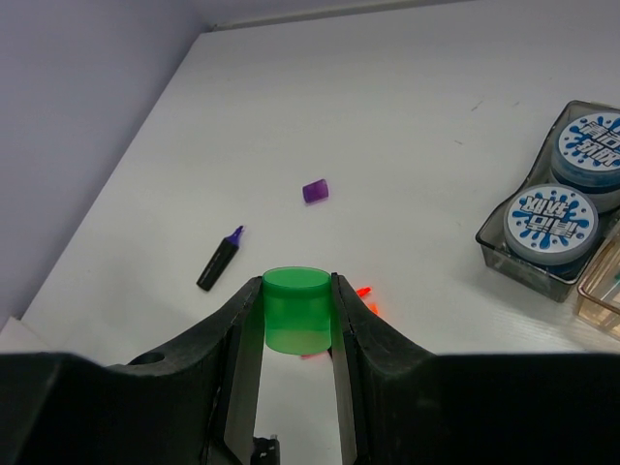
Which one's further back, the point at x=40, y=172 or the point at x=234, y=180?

The point at x=40, y=172.

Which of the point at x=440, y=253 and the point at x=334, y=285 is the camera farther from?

The point at x=440, y=253.

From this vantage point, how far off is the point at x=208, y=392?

63 millimeters.

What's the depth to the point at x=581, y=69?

417 millimeters.

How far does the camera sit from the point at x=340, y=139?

526 millimeters.

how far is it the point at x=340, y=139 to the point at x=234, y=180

174 millimeters.

